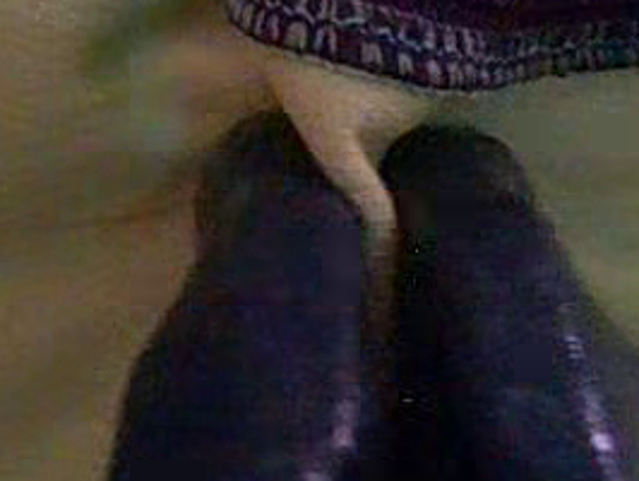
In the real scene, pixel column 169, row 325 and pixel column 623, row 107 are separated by 5 cm, point to point.
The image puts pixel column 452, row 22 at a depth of 8 cm.
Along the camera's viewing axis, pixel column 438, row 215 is 7 cm out.
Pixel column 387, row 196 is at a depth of 8 cm.
